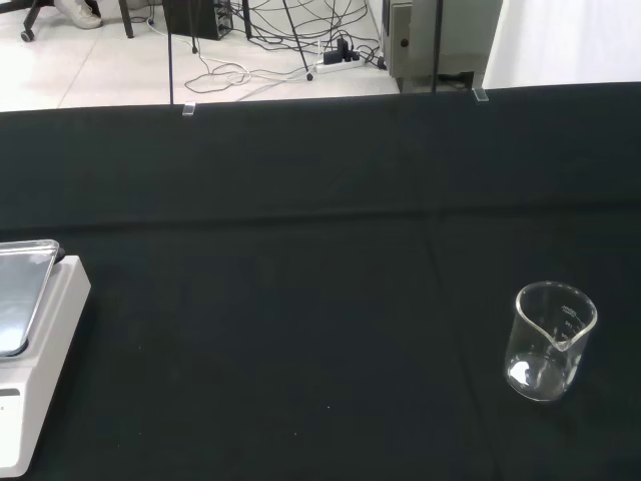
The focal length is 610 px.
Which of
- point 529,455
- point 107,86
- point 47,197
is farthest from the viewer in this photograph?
point 107,86

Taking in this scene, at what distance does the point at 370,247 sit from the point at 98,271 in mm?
329

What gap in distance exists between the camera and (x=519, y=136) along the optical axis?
0.960 metres

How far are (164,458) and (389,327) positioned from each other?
26.1cm

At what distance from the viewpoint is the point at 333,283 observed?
716mm

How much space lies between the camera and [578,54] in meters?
1.429

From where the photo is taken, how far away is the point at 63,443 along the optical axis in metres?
0.562

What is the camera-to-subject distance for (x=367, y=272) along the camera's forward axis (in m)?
0.731

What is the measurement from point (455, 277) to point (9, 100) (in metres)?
2.384

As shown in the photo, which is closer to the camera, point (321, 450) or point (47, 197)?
point (321, 450)

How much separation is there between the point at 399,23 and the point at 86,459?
197.2cm

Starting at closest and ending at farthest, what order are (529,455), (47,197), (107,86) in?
1. (529,455)
2. (47,197)
3. (107,86)

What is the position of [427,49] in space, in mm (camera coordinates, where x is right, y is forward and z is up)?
(380, 2255, 705)

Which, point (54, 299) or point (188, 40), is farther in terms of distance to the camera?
point (188, 40)

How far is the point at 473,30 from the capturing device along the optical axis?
2213 mm

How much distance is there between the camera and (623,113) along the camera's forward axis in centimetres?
101.2

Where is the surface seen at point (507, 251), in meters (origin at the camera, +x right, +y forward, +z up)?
(0.227, 0.757, -0.012)

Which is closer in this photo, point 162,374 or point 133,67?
point 162,374

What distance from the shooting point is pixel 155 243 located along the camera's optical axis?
0.772 meters

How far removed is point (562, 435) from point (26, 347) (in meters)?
0.504

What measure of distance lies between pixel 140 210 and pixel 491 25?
177.6cm

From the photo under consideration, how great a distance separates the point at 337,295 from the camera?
701mm

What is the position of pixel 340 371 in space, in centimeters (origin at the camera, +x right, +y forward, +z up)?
(1.7, 62.1, -13.2)
